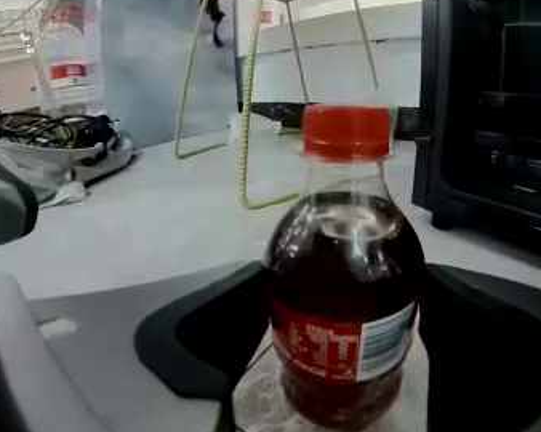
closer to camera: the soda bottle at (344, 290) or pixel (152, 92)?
The soda bottle at (344, 290)
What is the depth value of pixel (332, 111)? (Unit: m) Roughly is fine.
0.07 m
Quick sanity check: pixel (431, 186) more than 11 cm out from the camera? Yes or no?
Yes
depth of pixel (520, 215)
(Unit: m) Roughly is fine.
0.16 m
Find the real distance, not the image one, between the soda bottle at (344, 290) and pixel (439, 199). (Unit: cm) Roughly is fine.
24 cm
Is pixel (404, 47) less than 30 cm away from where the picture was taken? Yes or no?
No
